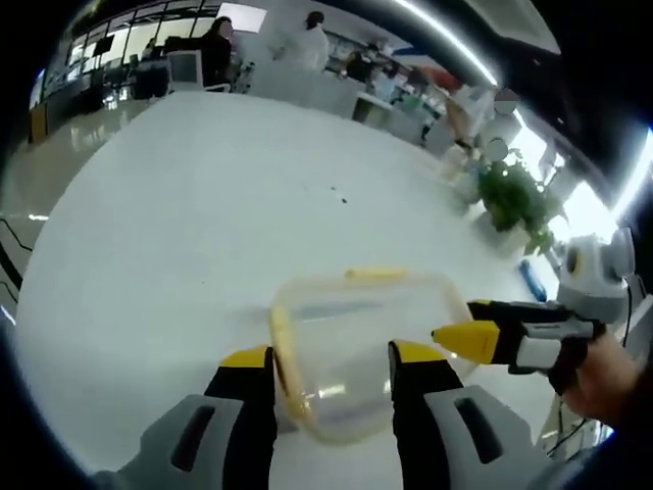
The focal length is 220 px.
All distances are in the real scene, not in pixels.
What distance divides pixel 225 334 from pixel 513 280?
0.694m

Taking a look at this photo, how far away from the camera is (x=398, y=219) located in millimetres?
387

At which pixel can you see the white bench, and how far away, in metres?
(184, 225), 0.207 metres

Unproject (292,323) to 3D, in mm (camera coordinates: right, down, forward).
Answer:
(-36, 71, 184)

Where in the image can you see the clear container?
(362,347)

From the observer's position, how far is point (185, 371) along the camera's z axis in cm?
12.0

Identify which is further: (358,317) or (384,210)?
(384,210)

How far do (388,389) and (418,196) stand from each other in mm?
463

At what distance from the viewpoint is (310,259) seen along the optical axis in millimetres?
248

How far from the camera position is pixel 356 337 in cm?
19.4

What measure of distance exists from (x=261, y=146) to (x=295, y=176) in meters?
0.116

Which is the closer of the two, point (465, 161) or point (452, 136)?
point (465, 161)

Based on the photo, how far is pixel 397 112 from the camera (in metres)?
2.441

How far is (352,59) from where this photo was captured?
2.958 meters

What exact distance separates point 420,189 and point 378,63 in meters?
3.902

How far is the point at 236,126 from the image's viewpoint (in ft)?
1.368

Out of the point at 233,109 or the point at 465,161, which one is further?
the point at 465,161

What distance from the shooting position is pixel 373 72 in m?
2.923

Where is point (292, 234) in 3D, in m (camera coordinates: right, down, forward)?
(-0.049, -0.013, 0.263)
